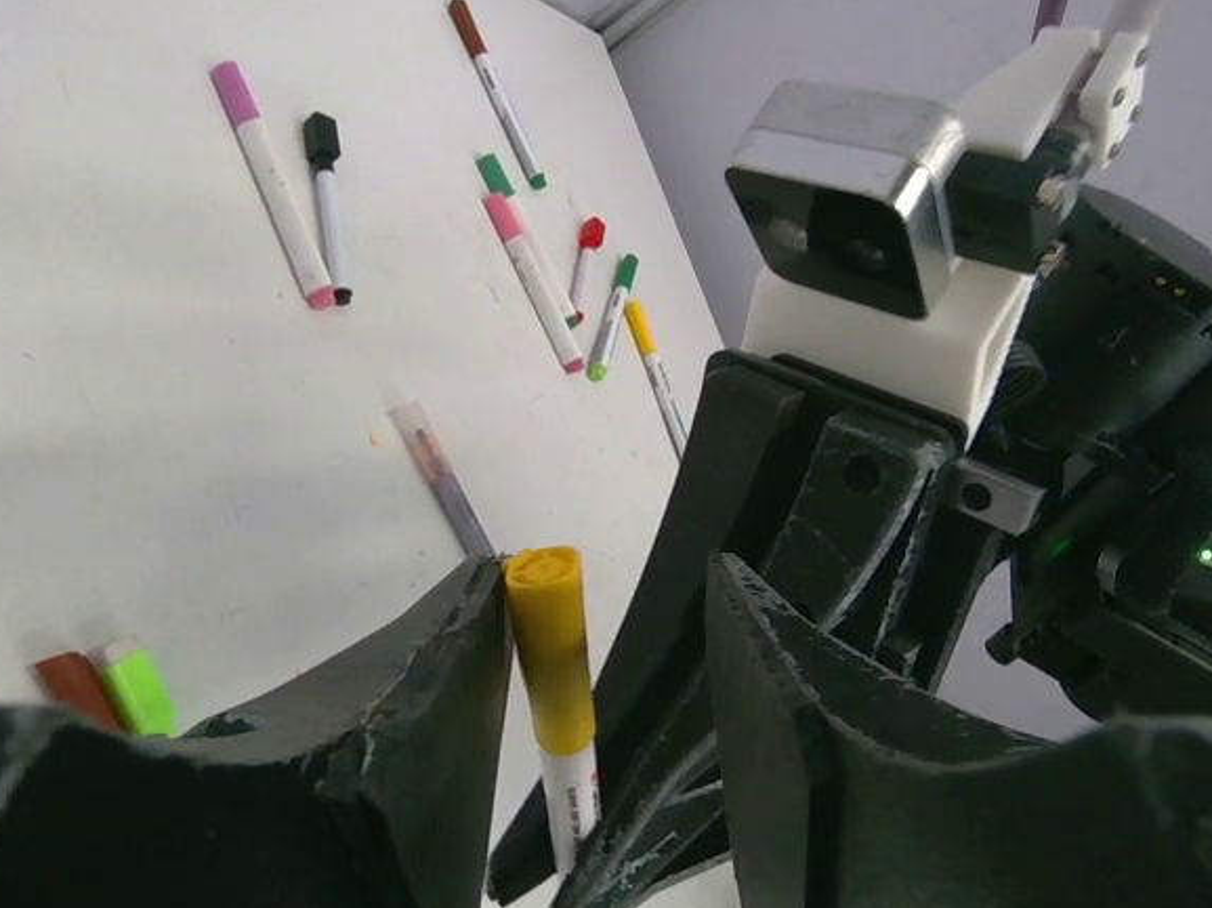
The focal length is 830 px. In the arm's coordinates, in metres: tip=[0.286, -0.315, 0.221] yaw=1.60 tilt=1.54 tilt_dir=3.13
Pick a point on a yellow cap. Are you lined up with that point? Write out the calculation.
Yellow cap: at (545, 579)
Spot straight below the gripper: (116, 775)
Gap right in the image ≈ -0.019 m, after correcting for the viewing angle (in raw pixels, the point is right of the landing spot)
Gap up in the image ≈ -0.011 m, after correcting for the viewing angle (in raw pixels, the point is above the landing spot)
Image right, in the arm's axes = (cos(yaw), sin(yaw)) = (cos(1.60), sin(1.60)) = (-0.029, 1.000)
Image up, in the arm's axes = (-sin(yaw), cos(yaw)) = (-1.000, -0.029)
Move = gap right × image right + gap up × image up = -0.019 × (-0.029, 1.000) + (-0.011) × (-1.000, -0.029) = (0.012, -0.019) m
Target = tip + move = (0.286, -0.315) + (0.012, -0.019) = (0.298, -0.334) m
Length of the move = √(0.012² + (-0.019)²) = 0.022 m
Lined up (within 0.02 m)? 0.022 ≥ 0.02, so no
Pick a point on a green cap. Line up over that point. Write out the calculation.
Green cap: at (488, 164)
Spot straight below the gripper: (116, 775)
Gap right in the image ≈ 0.079 m
Gap up in the image ≈ 0.396 m
Image right, in the arm's axes = (cos(yaw), sin(yaw)) = (cos(1.60), sin(1.60)) = (-0.029, 1.000)
Image up, in the arm's axes = (-sin(yaw), cos(yaw)) = (-1.000, -0.029)
Move = gap right × image right + gap up × image up = 0.079 × (-0.029, 1.000) + 0.396 × (-1.000, -0.029) = (-0.398, 0.068) m
Target = tip + move = (0.286, -0.315) + (-0.398, 0.068) = (-0.112, -0.247) m
Length of the move = √((-0.398)² + 0.068²) = 0.404 m
Lined up before the move (within 0.02 m)? 0.404 ≥ 0.02, so no
